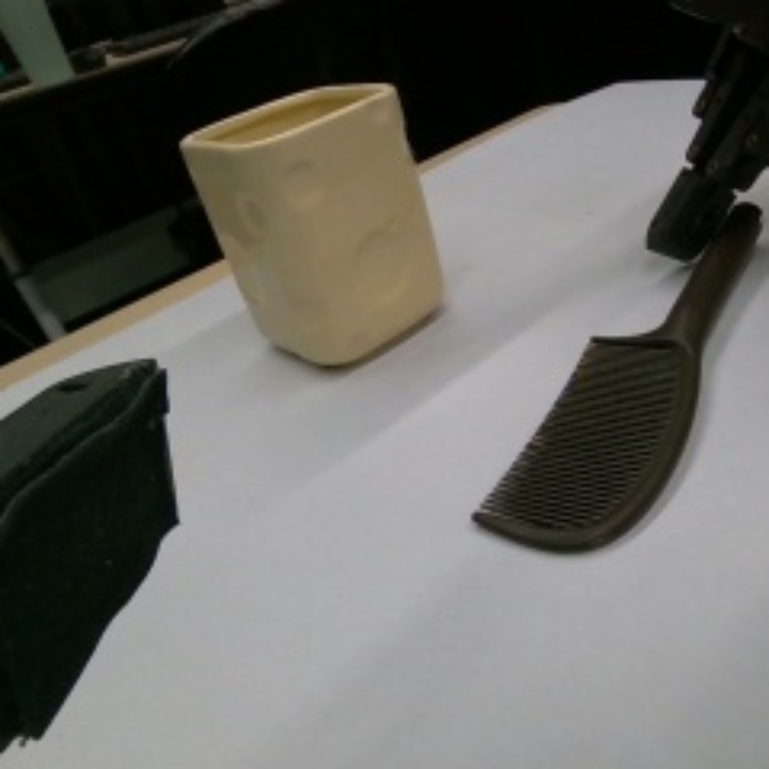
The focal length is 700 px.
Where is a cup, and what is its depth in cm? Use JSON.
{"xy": [299, 168], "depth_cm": 27.6}
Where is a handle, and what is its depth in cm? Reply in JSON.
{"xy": [725, 261], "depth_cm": 31.7}
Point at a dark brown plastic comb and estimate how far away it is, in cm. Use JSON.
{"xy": [575, 495], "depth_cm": 22.6}
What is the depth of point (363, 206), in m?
0.299
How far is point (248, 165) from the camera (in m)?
0.276
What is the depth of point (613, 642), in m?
0.184
